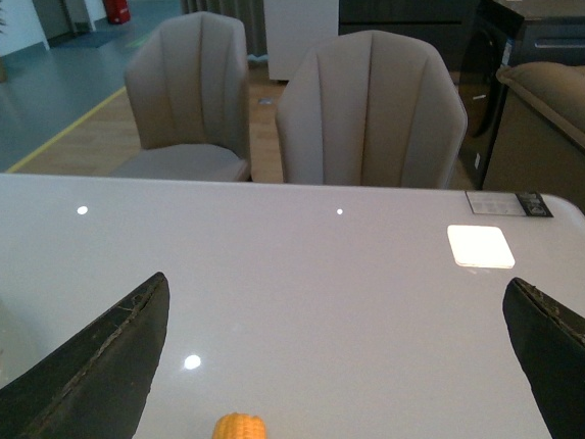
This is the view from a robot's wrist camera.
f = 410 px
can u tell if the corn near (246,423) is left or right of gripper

Left

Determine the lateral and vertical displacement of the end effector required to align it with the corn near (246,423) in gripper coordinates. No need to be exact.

Left by 6 cm; down by 29 cm

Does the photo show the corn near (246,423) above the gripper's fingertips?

No

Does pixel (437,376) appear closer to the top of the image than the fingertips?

No

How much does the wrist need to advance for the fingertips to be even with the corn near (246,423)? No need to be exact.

14 cm

